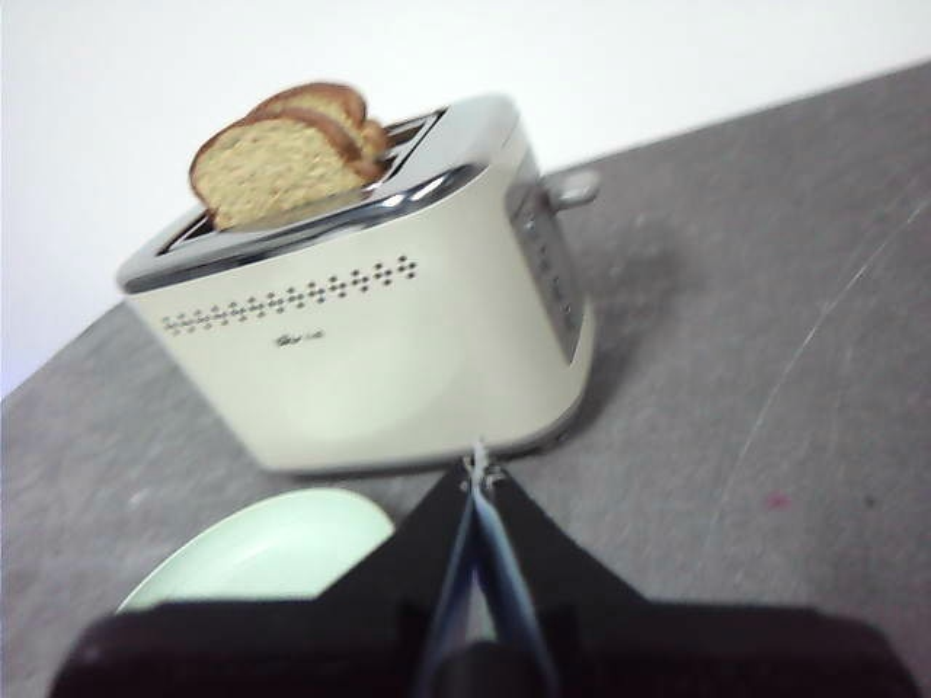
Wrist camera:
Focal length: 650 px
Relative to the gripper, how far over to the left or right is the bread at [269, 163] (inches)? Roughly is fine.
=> Left: 4 in.
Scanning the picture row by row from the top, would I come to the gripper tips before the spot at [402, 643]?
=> Yes.
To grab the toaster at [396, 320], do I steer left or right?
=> Left.
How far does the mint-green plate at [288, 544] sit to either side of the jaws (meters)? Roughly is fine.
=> Left: 0.12 m.
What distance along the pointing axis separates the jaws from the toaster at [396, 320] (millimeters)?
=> 205 mm.
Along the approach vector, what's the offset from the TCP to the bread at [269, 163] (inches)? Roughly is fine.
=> 10 in.
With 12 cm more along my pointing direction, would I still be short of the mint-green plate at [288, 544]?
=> Yes.
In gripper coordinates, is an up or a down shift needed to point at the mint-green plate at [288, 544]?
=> Down.
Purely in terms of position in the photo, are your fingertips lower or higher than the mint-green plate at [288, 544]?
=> Higher.
